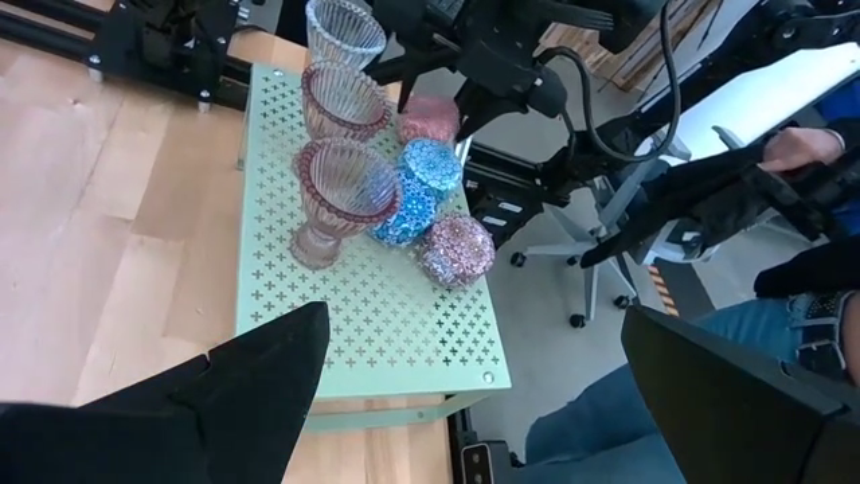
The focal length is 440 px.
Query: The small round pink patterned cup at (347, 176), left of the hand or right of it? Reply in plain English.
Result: Easy: left.
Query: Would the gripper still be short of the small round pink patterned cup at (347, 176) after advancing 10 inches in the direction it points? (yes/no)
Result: no
